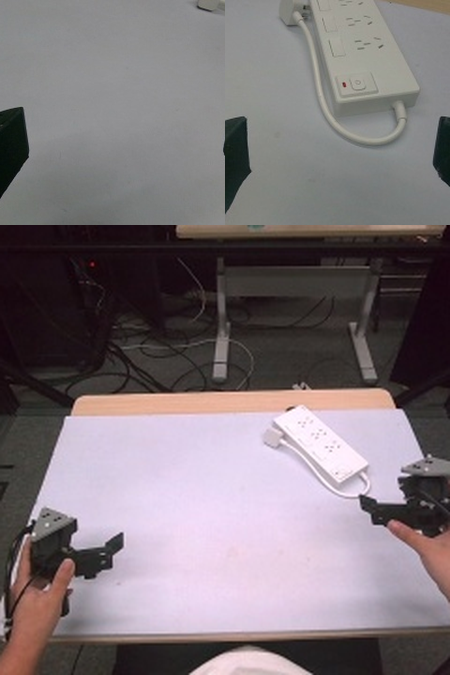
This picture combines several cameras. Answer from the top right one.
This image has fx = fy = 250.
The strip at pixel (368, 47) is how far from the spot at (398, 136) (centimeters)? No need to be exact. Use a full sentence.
A straight line from the spot at (398, 136) to the strip at pixel (368, 47) would be 11 cm long.
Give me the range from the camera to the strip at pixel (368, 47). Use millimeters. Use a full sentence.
From the lens, the strip at pixel (368, 47) is about 282 mm away.
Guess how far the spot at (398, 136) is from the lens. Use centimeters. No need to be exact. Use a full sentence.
From the lens, the spot at (398, 136) is about 24 cm away.
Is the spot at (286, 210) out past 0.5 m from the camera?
no
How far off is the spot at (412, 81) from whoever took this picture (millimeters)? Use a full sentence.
In camera coordinates, the spot at (412, 81) has a depth of 255 mm.
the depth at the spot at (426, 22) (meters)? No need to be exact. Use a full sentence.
Looking through the camera, the spot at (426, 22) is about 0.36 m away.
